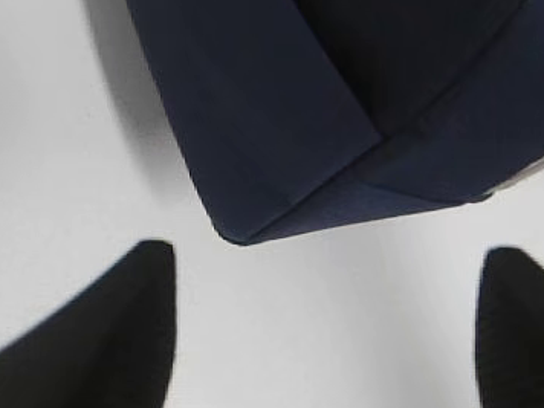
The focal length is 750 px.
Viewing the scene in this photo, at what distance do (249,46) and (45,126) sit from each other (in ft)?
0.499

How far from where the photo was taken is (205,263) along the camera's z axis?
38.5cm

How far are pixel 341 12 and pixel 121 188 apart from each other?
0.597 ft

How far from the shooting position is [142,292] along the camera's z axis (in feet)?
0.373

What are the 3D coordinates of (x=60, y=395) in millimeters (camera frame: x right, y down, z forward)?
(-22, 20, 85)

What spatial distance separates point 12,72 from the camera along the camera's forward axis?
0.356 meters

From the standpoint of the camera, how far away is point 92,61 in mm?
368

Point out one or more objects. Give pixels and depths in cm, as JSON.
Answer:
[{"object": "bag", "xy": [414, 35], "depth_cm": 20.4}]

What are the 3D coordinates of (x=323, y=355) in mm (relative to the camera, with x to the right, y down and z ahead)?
(27, 79, 406)

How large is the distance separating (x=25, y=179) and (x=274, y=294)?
0.135 metres

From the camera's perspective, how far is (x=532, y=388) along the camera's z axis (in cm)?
10.6

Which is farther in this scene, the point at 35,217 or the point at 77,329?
the point at 35,217

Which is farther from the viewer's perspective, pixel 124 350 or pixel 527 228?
pixel 527 228

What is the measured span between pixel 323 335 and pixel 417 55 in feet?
0.759

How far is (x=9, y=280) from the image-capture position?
13.84 inches

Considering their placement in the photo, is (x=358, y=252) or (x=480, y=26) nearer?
(x=480, y=26)

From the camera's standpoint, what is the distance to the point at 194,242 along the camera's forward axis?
0.383 meters

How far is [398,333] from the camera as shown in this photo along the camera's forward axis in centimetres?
42.4
